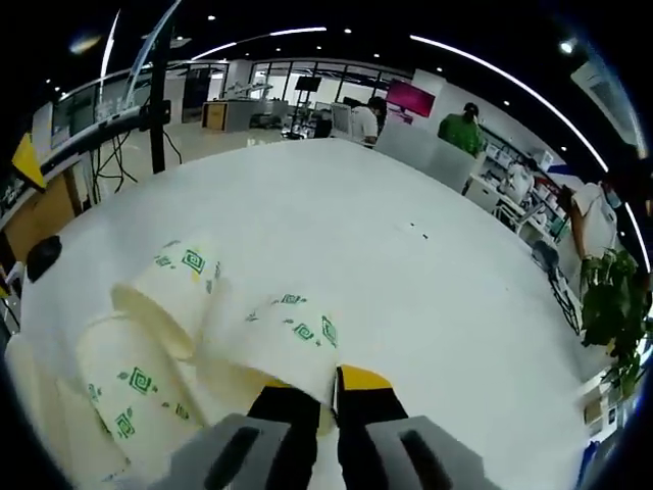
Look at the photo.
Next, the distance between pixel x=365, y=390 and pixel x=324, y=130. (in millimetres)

3873 millimetres

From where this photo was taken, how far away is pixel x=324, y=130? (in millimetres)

3191 millimetres

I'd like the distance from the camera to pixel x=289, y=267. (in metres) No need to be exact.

0.22 metres

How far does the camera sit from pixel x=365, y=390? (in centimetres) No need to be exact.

8 centimetres

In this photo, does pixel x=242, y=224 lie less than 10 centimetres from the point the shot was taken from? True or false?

false

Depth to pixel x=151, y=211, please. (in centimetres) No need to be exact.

23 centimetres

